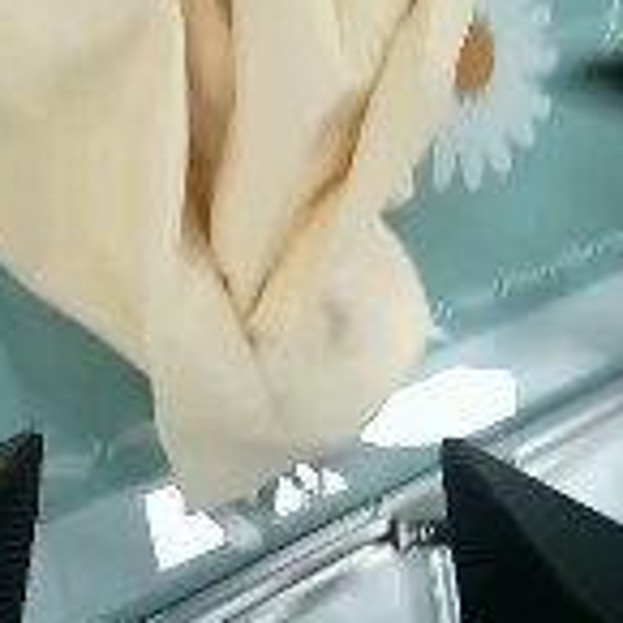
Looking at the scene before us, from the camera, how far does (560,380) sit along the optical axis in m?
0.524

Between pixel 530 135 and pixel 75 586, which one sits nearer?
pixel 75 586

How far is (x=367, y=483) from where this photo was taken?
456 mm

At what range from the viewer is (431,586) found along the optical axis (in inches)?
18.93

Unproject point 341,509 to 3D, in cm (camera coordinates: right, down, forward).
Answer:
(1.3, 8.6, 44.9)

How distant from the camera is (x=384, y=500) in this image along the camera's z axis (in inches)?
18.11

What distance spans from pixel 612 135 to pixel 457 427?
169mm

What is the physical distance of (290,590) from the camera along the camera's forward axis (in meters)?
0.434

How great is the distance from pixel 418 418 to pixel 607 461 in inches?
5.34

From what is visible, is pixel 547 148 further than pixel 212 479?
Yes

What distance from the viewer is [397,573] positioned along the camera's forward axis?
1.536 ft

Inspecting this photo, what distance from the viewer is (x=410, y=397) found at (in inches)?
18.32

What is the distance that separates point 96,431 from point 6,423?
3.5cm

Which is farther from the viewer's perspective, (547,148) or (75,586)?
(547,148)

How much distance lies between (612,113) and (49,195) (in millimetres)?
302

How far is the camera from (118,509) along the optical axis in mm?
383

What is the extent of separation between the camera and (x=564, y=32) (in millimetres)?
497

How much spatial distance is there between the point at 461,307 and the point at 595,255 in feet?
0.306

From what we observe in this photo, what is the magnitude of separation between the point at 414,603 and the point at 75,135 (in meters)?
0.266

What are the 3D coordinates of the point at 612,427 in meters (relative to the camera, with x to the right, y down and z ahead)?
(0.156, 0.060, 0.546)

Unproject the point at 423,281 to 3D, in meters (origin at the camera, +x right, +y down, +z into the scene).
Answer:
(0.049, -0.013, 0.462)
